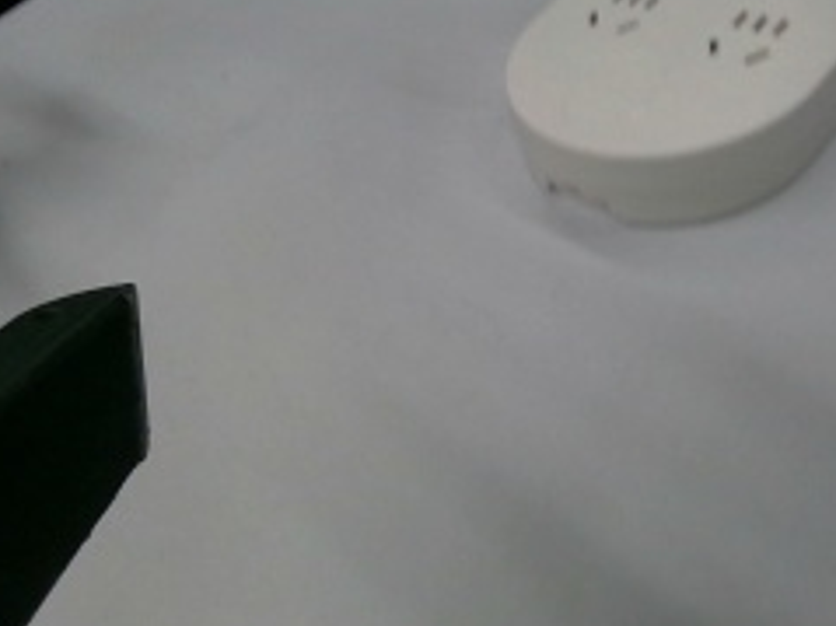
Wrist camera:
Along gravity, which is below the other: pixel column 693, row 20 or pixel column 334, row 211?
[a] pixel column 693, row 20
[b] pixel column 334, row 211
b
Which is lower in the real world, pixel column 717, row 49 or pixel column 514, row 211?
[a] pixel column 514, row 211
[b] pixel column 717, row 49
a
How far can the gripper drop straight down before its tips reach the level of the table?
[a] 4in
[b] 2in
a
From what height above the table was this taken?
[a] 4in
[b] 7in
b
